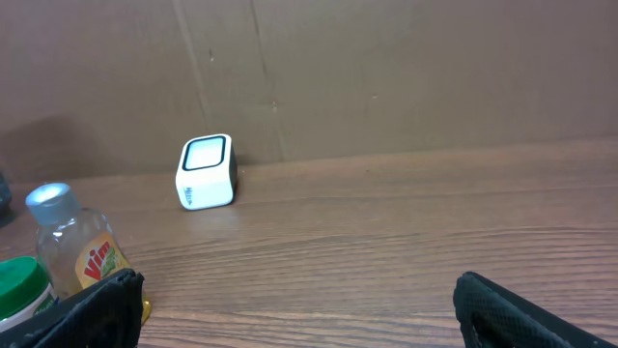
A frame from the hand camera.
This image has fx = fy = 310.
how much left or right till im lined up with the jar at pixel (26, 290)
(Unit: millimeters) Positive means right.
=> -259
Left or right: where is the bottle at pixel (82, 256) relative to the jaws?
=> left
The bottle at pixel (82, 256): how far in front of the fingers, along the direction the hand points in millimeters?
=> 141
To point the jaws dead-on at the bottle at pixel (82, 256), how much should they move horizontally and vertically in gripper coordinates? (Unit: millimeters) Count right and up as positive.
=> [-195, -106]
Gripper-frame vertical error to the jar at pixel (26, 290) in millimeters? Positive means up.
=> -147
